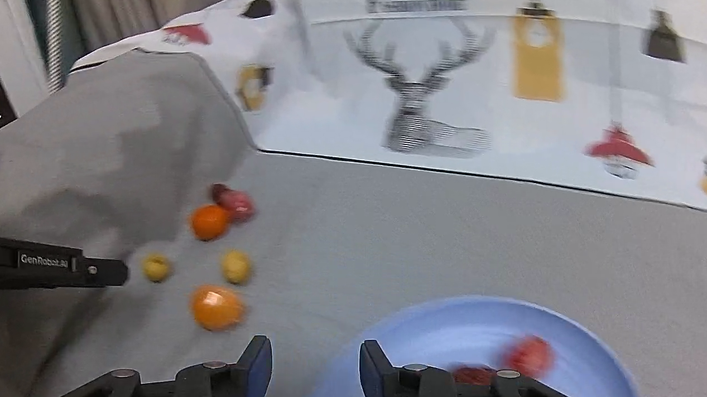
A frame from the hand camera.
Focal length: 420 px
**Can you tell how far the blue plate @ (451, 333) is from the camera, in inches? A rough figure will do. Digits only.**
10

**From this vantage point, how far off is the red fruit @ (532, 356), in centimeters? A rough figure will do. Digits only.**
21

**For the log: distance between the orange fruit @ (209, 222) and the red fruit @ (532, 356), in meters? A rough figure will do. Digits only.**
0.30

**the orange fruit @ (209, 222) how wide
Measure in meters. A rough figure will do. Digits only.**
0.04

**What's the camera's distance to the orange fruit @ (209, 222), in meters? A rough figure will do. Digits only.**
0.39

